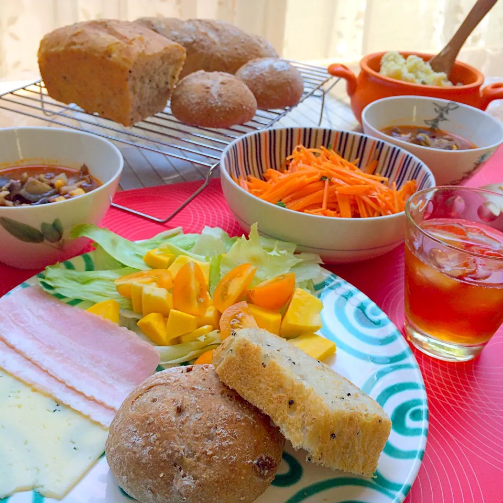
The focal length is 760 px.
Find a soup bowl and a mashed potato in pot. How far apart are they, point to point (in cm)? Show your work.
Soup bowl: pixel (311, 225), depth ≈ 51.7 cm
Mashed potato in pot: pixel (411, 70), depth ≈ 75.9 cm
Difference across the image ≈ 20.2 cm
Depth difference = 75.9 - 51.7 = 24.2 cm
Straight-line distance = sqrt(difference across the image^2 + depth difference^2) = sqrt(20.2^2 + 24.2^2) = 31.5 cm
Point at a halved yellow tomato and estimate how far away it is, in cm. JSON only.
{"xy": [143, 278], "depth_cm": 49.1}
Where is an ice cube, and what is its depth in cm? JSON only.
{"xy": [451, 262], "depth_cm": 45.2}
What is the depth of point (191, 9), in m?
1.031
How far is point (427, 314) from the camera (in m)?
0.478
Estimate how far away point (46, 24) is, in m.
0.971
